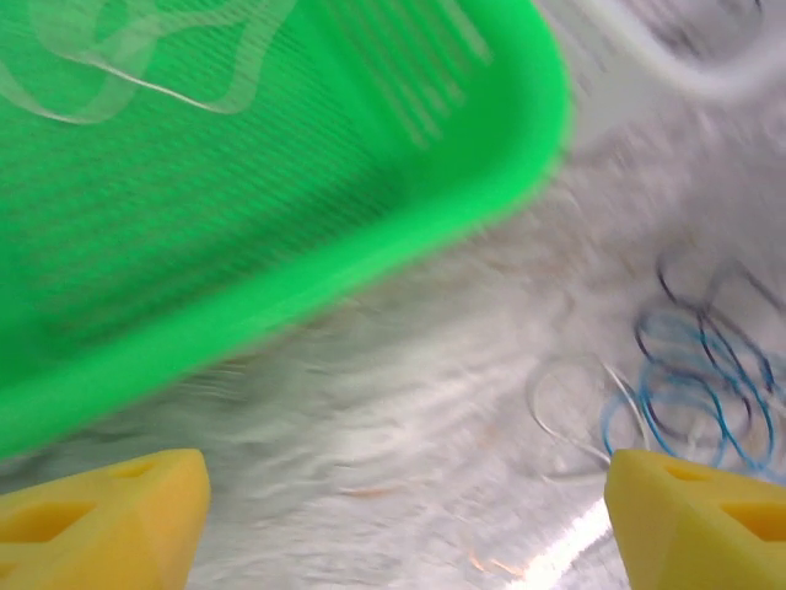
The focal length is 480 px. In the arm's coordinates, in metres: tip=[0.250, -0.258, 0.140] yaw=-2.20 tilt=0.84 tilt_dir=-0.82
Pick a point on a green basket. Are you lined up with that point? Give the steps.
Green basket: pixel (176, 230)
Spot straight below the gripper: (347, 482)
Offset right in the image ≈ -0.085 m
Offset up in the image ≈ 0.110 m
Image right, in the arm's axes = (cos(yaw), sin(yaw)) = (cos(-2.20), sin(-2.20)) = (-0.589, -0.808)
Image up, in the arm's axes = (-sin(yaw), cos(yaw)) = (0.808, -0.589)
Move = offset right · image right + offset up · image up = -0.085 · (-0.589, -0.808) + 0.110 · (0.808, -0.589) = (0.139, 0.004) m
Target = tip + move = (0.250, -0.258) + (0.139, 0.004) = (0.389, -0.254) m
Length of the move = √(0.139² + 0.004²) = 0.139 m
Lined up (within 0.02 m)? 0.139 ≥ 0.02, so no
